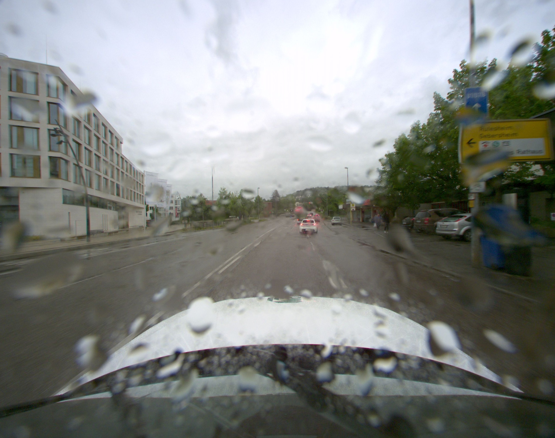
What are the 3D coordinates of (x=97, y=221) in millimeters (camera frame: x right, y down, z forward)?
(-30820, 655, 34732)

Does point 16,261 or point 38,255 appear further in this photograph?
point 38,255

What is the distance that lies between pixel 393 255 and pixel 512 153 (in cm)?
466

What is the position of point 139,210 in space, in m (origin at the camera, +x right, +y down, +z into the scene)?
(-44.28, -2.34, 64.62)

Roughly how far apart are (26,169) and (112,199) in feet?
56.7

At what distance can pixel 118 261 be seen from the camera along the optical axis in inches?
307

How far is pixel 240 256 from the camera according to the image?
8191 mm

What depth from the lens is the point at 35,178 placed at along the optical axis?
80.7 ft

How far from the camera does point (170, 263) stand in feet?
23.6

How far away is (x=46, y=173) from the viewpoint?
25.0 m

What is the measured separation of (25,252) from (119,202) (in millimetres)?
46715

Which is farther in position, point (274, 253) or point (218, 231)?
point (218, 231)

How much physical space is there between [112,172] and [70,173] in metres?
16.5

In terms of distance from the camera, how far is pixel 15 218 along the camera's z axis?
79.4ft

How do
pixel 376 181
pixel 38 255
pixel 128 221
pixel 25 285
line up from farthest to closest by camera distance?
1. pixel 128 221
2. pixel 376 181
3. pixel 38 255
4. pixel 25 285

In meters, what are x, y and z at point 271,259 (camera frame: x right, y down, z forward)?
(-0.35, 1.52, 7.68)

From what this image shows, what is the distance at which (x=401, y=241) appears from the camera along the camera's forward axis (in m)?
12.3

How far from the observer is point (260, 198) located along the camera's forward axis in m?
63.2

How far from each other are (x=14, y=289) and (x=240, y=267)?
16.7 ft

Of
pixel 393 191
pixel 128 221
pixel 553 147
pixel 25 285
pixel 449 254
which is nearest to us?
pixel 25 285

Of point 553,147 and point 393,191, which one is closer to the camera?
point 553,147

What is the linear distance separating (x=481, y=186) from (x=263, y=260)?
277 inches

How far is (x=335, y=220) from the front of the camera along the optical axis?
3736 centimetres
